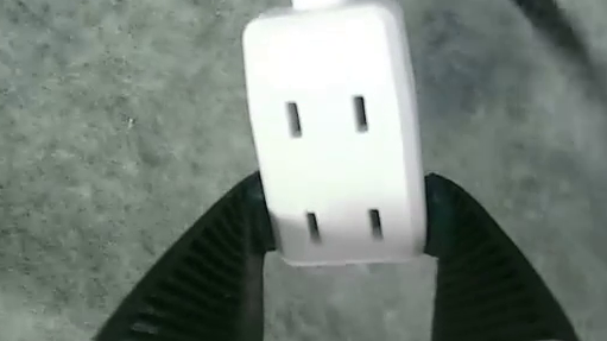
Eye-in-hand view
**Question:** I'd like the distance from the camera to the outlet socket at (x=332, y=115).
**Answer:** Around 105 mm.

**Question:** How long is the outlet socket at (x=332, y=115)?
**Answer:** I'd guess 53 mm.

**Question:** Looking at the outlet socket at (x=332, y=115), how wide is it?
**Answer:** My estimate is 33 mm.

